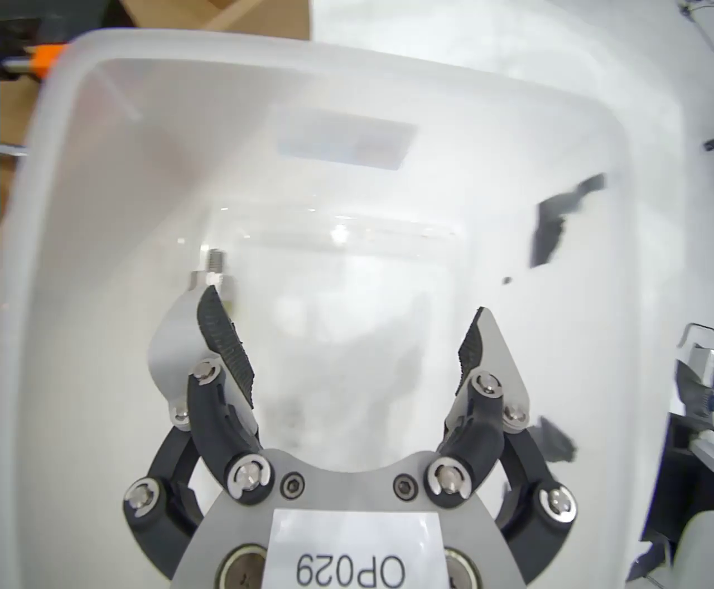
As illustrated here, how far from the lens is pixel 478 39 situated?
0.642 ft

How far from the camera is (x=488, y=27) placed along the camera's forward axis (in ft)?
0.651

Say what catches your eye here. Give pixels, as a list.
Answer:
- clear bin (55, 223)
